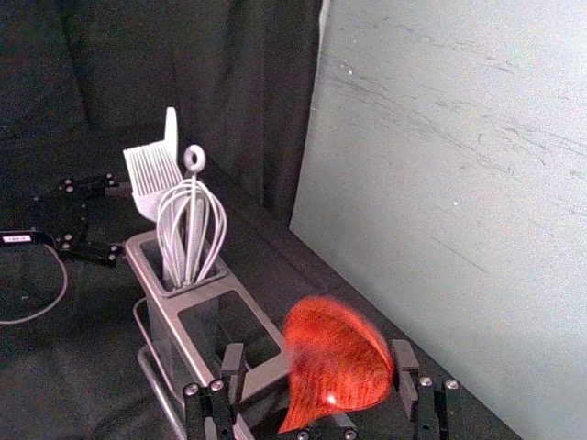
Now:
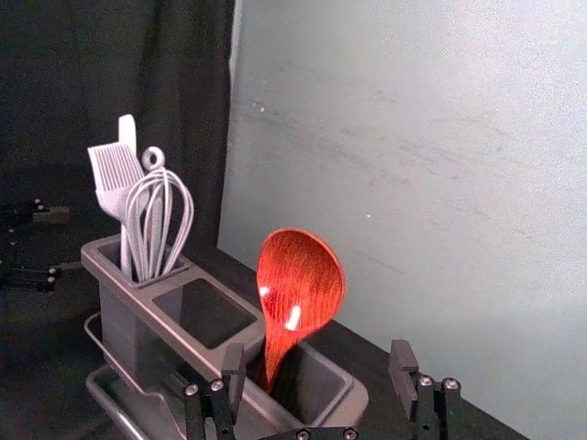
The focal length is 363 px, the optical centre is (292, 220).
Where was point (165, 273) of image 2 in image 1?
[198, 281]
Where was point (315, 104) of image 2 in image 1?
[409, 69]
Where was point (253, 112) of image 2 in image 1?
[340, 74]
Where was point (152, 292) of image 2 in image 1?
[179, 304]
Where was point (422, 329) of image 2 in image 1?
[500, 335]
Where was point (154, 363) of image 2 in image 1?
hidden
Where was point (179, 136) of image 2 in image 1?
[262, 98]
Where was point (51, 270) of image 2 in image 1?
[113, 248]
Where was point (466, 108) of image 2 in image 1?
out of view
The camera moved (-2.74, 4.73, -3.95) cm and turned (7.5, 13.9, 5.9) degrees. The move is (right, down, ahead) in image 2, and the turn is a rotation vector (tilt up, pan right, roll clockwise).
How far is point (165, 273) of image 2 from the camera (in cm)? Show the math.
In image 1: (198, 281)
Lens distortion: small
With the camera's turn undone = (198, 281) rotated by (-7.5, -13.9, -5.9) degrees = (101, 356)
Shift in y = 356 − 273 = 83 px
Pixels from centre = 356 − 220 = 136 px
Depth = (focal length × move down − pixels from centre × move ahead) / shift = (363 × 4.73 − 136 × (-3.95)) / 83 = (1716.99 − (-537.2)) / 83 = 2254.19 / 83 = 27.2 cm
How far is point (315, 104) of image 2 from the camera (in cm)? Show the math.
In image 1: (409, 69)
Lens distortion: small
With the camera's turn undone = (409, 69) rotated by (-7.5, -13.9, -5.9) degrees = (302, 121)
Shift in y = 121 − 104 = 17 px
Pixels from centre = 121 − 220 = -99 px
Depth = (focal length × move down − pixels from centre × move ahead) / shift = (363 × 4.73 − (-99) × (-3.95)) / 17 = (1716.99 − 391.05) / 17 = 1325.94 / 17 = 78.0 cm
